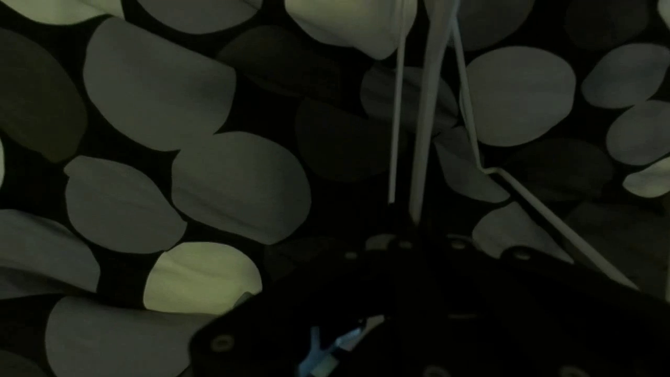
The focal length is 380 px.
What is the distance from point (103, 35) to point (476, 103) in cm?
26.8

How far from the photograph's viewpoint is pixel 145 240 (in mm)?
319

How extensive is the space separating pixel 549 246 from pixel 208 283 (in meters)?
0.291

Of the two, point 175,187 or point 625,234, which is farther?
point 625,234

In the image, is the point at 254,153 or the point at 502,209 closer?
the point at 254,153

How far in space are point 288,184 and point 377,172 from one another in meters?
0.067

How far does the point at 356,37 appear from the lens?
26.6cm

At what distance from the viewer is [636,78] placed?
0.908 feet

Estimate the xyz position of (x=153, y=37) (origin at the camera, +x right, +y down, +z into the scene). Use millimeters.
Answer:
(-119, -98, 248)

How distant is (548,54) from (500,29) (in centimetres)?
3.9

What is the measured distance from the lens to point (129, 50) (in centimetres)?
24.9

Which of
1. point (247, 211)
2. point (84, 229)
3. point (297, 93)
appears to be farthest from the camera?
point (84, 229)

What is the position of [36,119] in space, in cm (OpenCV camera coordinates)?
(-21.6, -5.1, 27.6)

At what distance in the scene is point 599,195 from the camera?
0.322m

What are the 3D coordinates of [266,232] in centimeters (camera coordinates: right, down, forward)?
(-5.6, 3.3, 29.8)

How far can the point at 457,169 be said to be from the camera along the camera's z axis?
0.968 ft

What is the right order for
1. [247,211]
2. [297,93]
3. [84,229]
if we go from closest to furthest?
[297,93] < [247,211] < [84,229]

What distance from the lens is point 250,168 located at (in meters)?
0.279

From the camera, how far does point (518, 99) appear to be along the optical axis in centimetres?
29.6

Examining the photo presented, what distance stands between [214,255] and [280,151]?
11.7cm

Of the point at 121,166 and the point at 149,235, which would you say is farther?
the point at 149,235

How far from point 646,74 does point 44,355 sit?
48.2 cm

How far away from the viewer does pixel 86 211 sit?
307 millimetres
